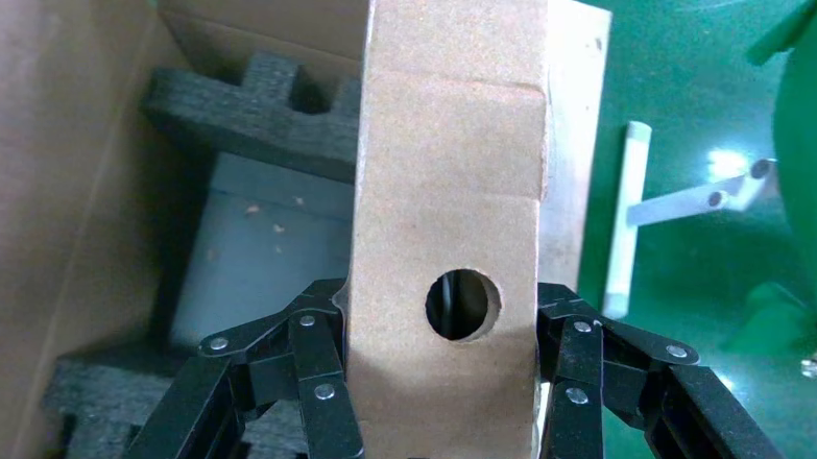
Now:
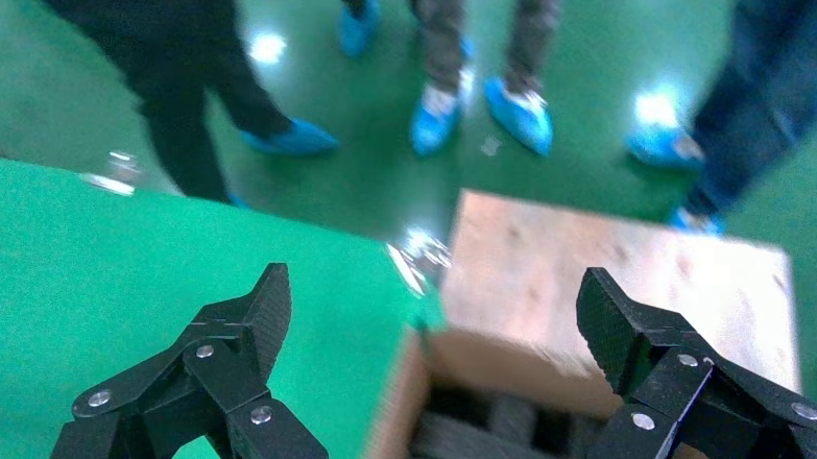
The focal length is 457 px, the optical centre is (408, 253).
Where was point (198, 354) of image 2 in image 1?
on the gripper
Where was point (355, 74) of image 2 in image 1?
out of view
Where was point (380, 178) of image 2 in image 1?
out of view
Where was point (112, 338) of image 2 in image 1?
out of view
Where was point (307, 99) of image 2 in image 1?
out of view
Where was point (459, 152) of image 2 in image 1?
out of view
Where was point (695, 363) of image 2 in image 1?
on the gripper
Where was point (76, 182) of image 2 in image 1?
out of view
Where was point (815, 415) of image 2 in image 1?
on the gripper
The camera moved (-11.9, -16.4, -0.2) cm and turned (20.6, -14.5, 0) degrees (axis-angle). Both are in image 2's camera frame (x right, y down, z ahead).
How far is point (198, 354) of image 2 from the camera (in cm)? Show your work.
In image 1: it moves with the camera, so can't triangulate
Estimated depth ~ 9.9 cm
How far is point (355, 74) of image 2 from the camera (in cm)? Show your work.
In image 1: out of view, so can't triangulate
Estimated depth ~ 151.7 cm
